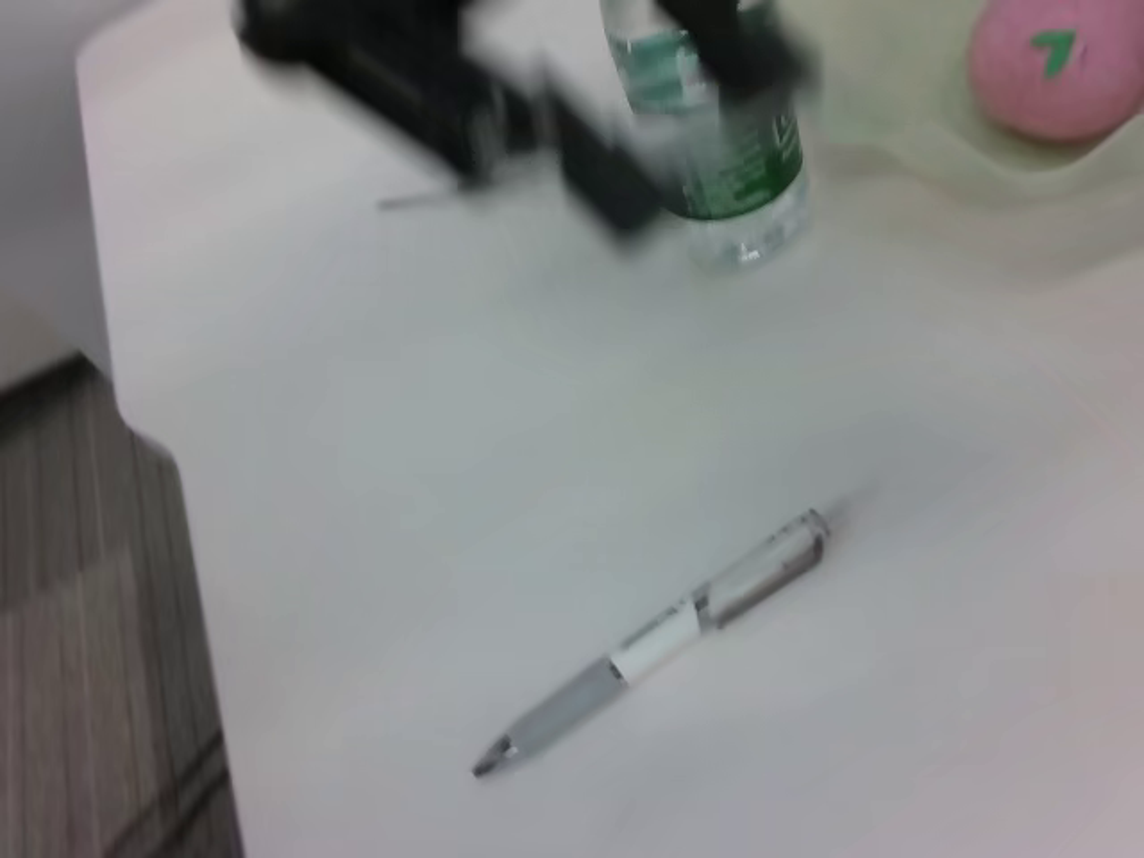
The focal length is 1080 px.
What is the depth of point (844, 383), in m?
0.396
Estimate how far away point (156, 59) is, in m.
0.710
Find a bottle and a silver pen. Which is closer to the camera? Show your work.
Bottle: at (733, 159), depth ≈ 39.9 cm
Silver pen: at (792, 553), depth ≈ 35.5 cm
Depths: 35.5 < 39.9
Closer: silver pen
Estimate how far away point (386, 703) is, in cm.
37.6
